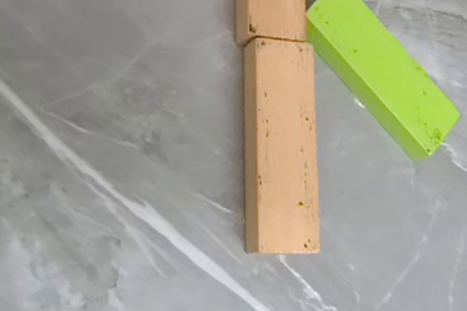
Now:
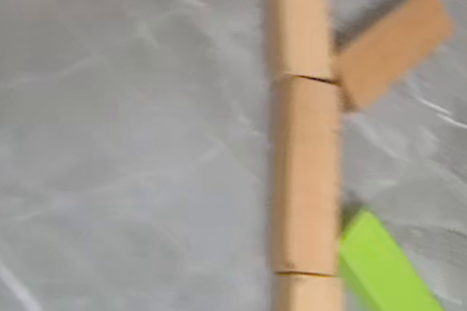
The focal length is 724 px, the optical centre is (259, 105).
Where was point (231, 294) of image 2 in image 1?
[195, 65]
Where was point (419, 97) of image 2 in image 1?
out of view
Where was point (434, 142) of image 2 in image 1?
out of view
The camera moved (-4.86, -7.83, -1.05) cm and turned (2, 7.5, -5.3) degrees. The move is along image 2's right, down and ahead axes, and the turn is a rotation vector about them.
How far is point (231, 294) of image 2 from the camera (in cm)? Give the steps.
In image 1: (195, 65)
Lens distortion: small, but non-square pixels can throw off triangulation
Estimated depth ≈ 28.4 cm
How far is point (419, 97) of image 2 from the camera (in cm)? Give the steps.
In image 1: out of view, so can't triangulate
Estimated depth ≈ 35.3 cm
